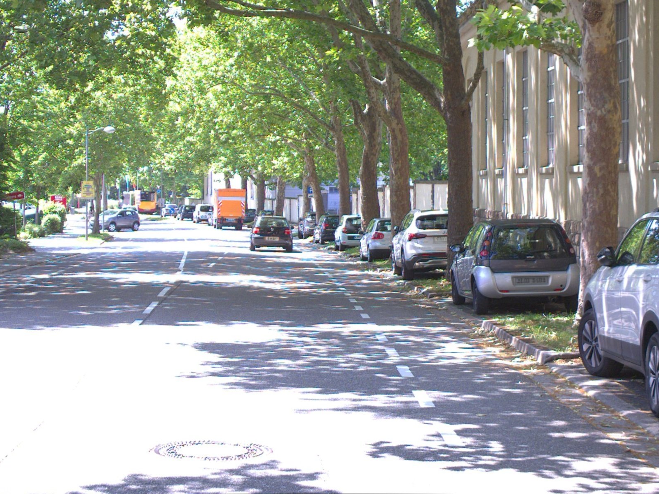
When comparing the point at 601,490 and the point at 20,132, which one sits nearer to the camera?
the point at 601,490

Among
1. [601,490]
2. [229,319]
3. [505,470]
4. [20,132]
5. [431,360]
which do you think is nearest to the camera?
[601,490]

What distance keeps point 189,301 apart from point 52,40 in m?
20.5

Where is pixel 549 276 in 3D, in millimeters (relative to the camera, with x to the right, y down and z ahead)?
(3339, 443, 21483)

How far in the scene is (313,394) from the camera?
40.8ft

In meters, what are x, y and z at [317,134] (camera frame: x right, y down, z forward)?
(-0.66, -5.98, 75.86)

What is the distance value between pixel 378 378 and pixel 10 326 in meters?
7.64

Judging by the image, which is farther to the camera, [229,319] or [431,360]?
[229,319]

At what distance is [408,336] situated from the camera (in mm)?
18337

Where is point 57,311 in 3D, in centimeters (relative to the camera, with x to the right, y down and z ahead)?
(-428, 102, 2220)

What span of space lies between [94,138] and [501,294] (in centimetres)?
5794

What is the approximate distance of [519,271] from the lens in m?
21.6

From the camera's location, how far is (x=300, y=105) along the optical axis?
6283 cm

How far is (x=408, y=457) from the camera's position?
9.07 m

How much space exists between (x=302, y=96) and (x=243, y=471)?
5389 centimetres

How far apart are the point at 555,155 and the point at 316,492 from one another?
1136 inches

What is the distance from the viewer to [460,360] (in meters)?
15.4

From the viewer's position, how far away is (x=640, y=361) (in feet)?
37.9

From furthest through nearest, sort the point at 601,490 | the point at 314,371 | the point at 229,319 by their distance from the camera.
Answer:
the point at 229,319, the point at 314,371, the point at 601,490

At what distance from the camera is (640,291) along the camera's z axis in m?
11.4

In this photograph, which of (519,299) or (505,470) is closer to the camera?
(505,470)

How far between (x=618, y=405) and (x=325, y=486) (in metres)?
4.24

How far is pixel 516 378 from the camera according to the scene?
13523 millimetres
